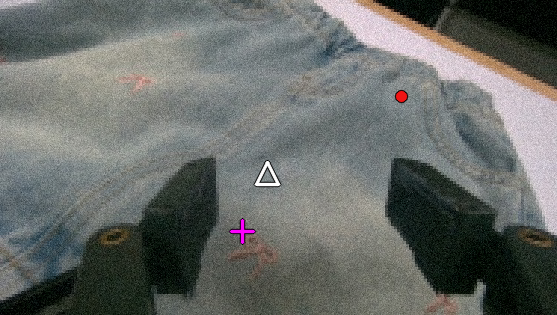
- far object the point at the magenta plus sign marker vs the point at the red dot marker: the point at the red dot marker
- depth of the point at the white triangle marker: 15.3 cm
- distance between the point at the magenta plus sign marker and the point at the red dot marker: 15.1 cm
